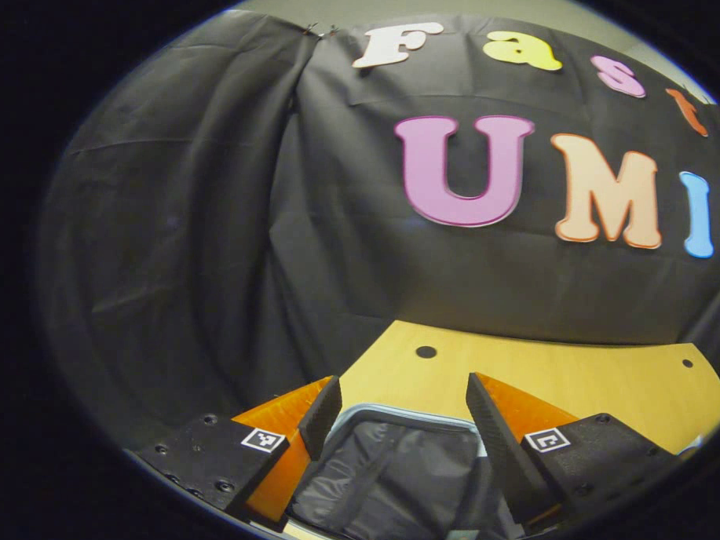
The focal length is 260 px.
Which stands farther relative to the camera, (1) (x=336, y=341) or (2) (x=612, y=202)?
(1) (x=336, y=341)

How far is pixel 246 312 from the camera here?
0.697 m

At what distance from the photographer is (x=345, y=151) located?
605 millimetres

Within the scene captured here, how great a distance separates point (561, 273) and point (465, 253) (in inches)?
9.58

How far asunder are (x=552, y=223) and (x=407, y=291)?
41.5cm

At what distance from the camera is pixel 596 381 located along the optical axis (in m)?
0.308

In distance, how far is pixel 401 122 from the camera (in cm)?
51.2

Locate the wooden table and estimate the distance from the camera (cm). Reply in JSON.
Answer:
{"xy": [579, 378], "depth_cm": 34.1}

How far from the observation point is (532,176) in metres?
0.414

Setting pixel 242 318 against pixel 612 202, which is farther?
pixel 242 318

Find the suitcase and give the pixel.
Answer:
(398, 472)

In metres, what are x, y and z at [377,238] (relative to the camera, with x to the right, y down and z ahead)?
(0.043, -0.091, 0.645)

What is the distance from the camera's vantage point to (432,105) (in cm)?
46.3

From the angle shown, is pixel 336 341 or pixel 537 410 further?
pixel 336 341

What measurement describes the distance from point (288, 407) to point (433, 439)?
0.307m

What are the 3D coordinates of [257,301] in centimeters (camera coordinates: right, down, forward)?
(-32.1, 10.8, 72.6)

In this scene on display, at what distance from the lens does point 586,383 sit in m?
0.317

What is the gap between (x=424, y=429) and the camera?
0.973 feet

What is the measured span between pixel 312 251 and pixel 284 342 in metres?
0.357
